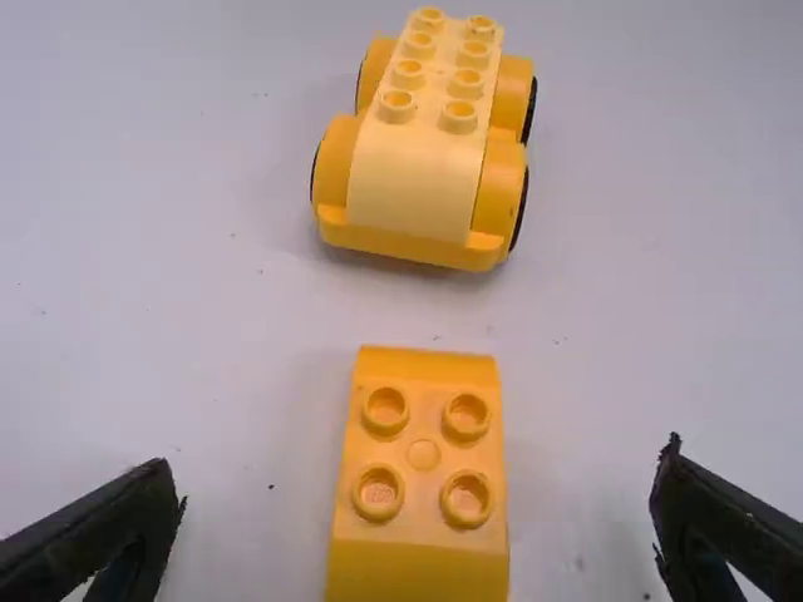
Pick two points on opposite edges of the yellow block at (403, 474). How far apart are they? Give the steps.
True size ≈ 3.0 cm
Edge pixels: (340, 474), (503, 474)
Size in the image = 503 - 340 = 163 px
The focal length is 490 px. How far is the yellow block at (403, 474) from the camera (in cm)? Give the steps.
Distance = focal length * true size / size in the image = 490 * 3.0 / 163 = 9.0 cm
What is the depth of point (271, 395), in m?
0.124
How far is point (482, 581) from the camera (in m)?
0.081
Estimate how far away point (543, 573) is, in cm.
10.4
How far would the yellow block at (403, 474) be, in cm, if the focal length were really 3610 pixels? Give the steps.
Distance = focal length * true size / size in the image = 3610 * 3.0 / 163 = 66.4 cm
